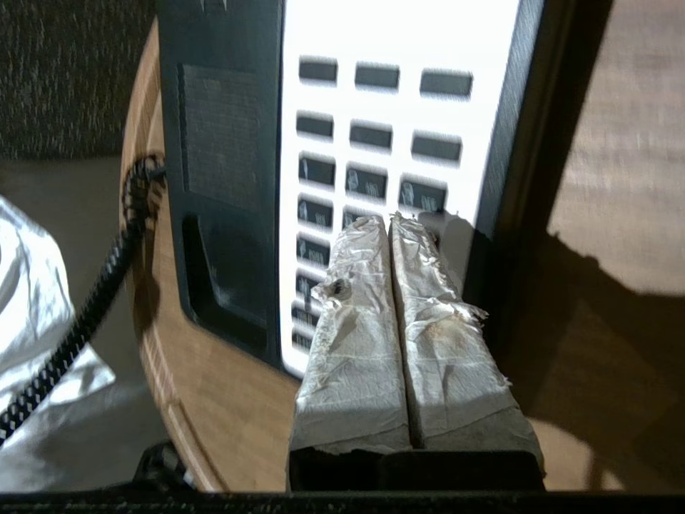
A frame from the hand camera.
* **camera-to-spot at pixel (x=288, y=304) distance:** 17.8 cm
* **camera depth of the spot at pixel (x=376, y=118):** 12.9 cm
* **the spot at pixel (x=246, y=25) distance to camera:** 14.7 cm
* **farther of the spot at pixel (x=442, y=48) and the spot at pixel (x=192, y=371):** the spot at pixel (x=192, y=371)
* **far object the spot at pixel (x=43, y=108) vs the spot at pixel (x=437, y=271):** the spot at pixel (x=43, y=108)
